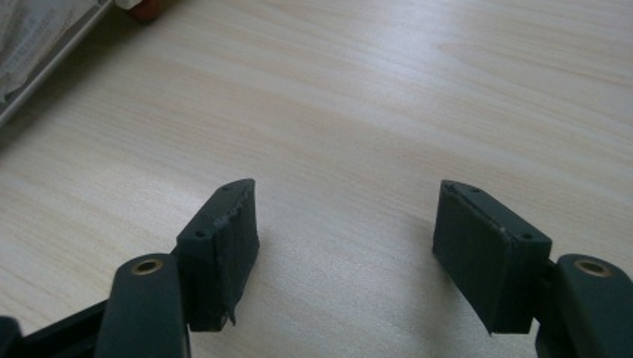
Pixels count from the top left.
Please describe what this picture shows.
The picture shows the two dark jaws of an open gripper over a light wood-grain surface, with part of a pale, edged object and a small reddish-brown item visible at the upper left.
Roughly how far is the point at pixel 29,45 from point 344,284 in the actual scene? Measure in cm.
14.3
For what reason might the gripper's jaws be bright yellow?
The gripper's jaws are not bright yellow; they are a dark, nearly black colour.
